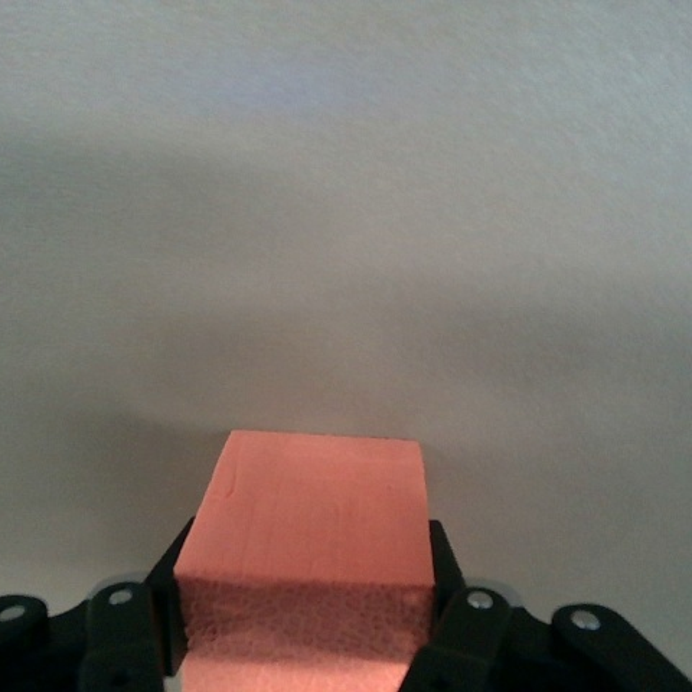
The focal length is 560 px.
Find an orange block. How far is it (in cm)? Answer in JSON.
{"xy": [306, 561], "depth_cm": 12.0}
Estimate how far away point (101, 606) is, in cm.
11.2
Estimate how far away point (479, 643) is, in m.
0.10
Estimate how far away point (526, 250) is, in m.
0.15
